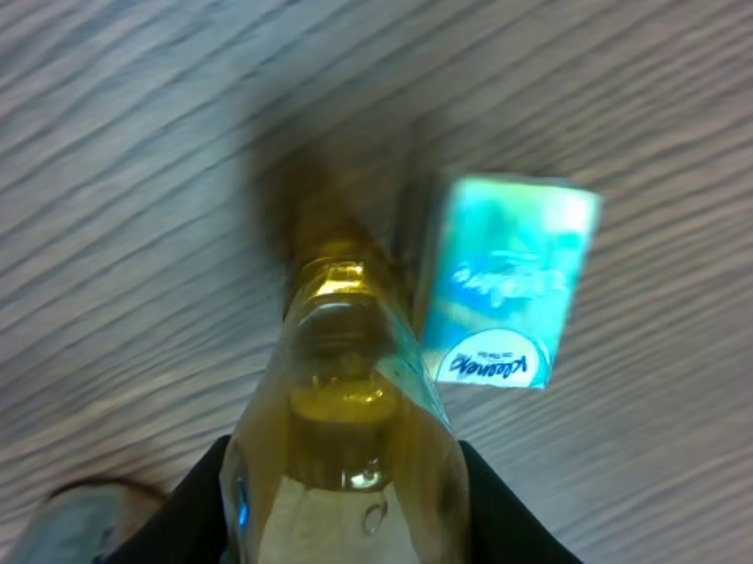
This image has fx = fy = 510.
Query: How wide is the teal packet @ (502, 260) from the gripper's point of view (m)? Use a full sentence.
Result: The teal packet @ (502, 260) is approximately 0.052m in width.
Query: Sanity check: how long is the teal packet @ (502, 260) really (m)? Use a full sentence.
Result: Taking its longest dimension, the teal packet @ (502, 260) measures about 0.074m.
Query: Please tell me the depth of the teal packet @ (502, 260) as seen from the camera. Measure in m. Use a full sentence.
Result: From the viewpoint of this photo, the teal packet @ (502, 260) is 0.169m away.
